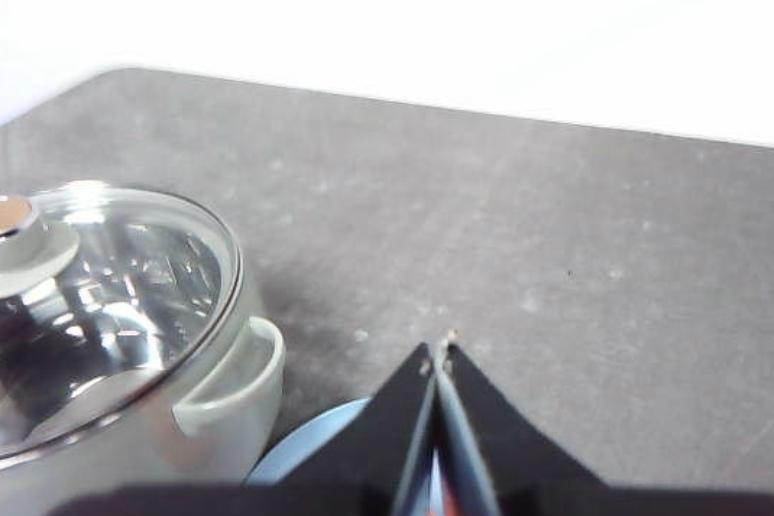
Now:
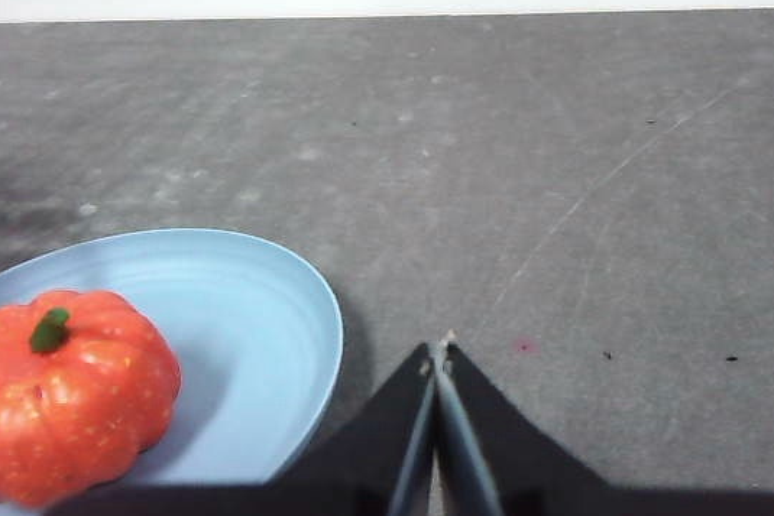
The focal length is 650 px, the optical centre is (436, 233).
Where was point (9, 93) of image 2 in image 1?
[290, 179]
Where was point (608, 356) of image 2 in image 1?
out of view
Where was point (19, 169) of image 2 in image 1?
[307, 276]
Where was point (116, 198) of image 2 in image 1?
[381, 327]
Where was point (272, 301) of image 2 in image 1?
hidden
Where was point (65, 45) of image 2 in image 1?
[327, 123]
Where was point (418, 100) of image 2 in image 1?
[629, 252]
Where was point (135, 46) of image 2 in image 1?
[383, 135]
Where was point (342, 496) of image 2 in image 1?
on the gripper
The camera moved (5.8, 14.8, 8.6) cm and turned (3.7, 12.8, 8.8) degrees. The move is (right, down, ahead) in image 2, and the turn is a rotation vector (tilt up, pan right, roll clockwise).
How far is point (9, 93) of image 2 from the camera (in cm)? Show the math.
Match in image 1: (290, 179)
Lens distortion: small
Without the rotation = (290, 179) rotated by (-3.7, -12.8, -8.8) degrees = (124, 255)
Disparity in y = 255 - 93 = 162 px
Pixels from centre = 255 - 233 = 22 px
Depth = (focal length × move down - pixels from centre × move ahead) / disparity = (650 × 14.8 - 22 × 8.6) / 162 = (9620 - 189.2) / 162 = 9430.8 / 162 = 58.2 cm
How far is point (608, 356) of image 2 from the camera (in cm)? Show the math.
Match in image 1: out of view, so can't triangulate
Depth ≈ 29.0 cm
